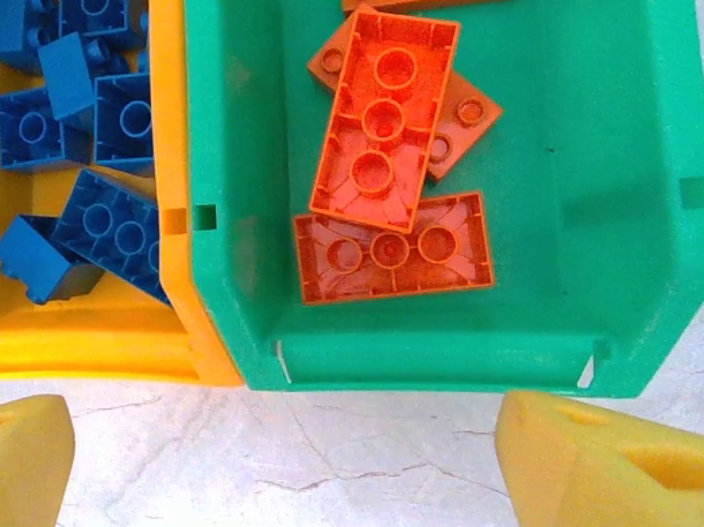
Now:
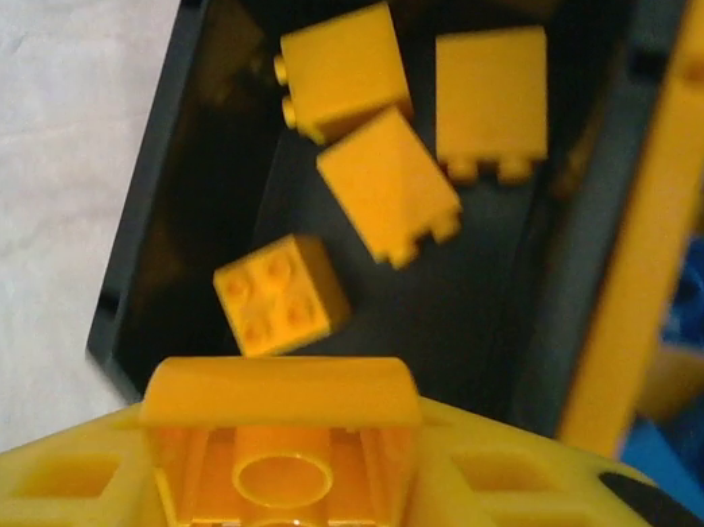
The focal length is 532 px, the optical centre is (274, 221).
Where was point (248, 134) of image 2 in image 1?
out of view
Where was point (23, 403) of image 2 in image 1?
out of view
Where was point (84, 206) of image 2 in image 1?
out of view
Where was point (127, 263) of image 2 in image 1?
out of view
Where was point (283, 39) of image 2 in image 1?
out of view
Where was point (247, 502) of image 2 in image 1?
out of view
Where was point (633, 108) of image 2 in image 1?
out of view
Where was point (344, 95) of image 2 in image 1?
out of view
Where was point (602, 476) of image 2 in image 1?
on the gripper
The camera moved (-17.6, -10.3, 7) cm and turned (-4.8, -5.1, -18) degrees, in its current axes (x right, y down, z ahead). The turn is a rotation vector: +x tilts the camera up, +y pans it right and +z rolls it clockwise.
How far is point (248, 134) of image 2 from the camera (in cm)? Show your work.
Same point in image 1: out of view, so can't triangulate
Estimated depth ≈ 19.1 cm
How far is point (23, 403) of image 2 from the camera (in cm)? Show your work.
Same point in image 1: out of view, so can't triangulate
Estimated depth ≈ 25.6 cm
